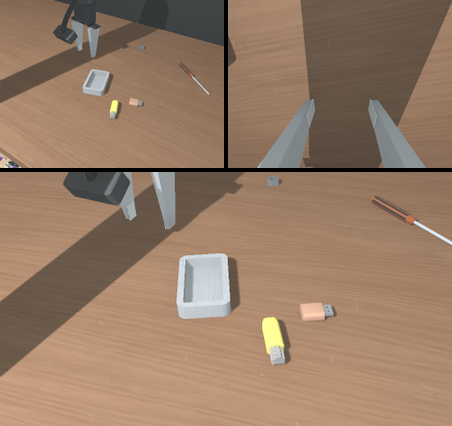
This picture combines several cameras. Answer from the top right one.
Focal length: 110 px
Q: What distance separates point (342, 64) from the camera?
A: Close to 94 mm.
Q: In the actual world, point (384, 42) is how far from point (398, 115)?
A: 88 mm or so.
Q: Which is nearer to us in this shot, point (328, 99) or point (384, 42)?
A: Point (384, 42) is the nearer one.
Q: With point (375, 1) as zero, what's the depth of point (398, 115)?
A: Just about 55 mm.
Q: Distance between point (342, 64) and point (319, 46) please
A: About 24 mm.
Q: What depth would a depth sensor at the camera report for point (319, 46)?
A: I'd estimate 86 mm.
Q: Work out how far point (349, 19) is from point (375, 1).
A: roughly 20 mm
